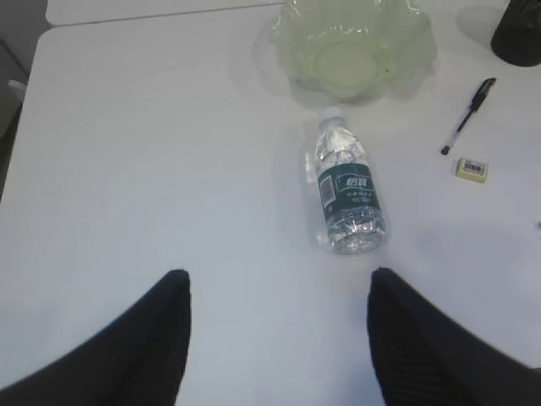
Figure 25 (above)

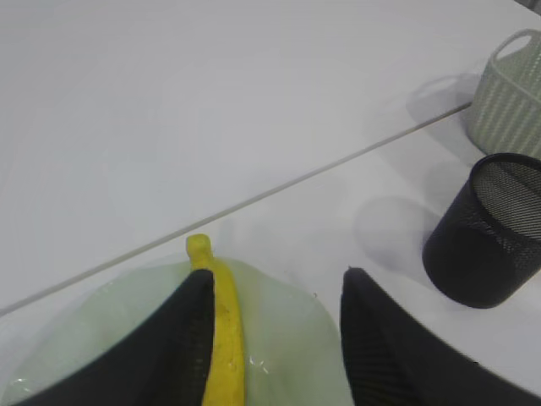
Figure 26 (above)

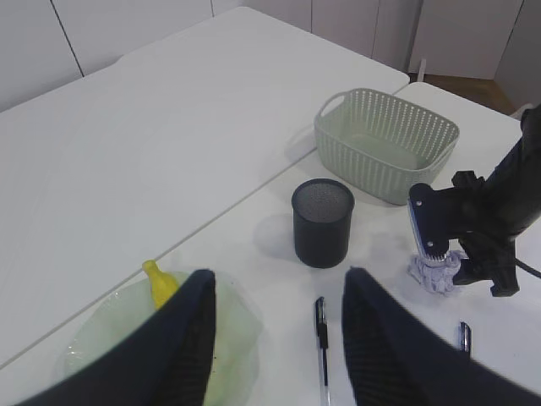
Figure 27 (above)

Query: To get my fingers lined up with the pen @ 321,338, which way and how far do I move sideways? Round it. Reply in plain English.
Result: Maybe 2 in to the right.
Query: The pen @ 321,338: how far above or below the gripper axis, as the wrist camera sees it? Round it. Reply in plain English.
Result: About 11 in down.
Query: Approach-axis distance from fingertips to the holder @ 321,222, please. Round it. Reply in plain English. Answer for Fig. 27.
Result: Around 15 in forward.
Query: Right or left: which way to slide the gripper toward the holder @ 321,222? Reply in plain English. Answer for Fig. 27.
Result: Confirmed: right.
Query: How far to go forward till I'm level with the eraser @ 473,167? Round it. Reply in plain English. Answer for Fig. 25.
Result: Around 15 in forward.
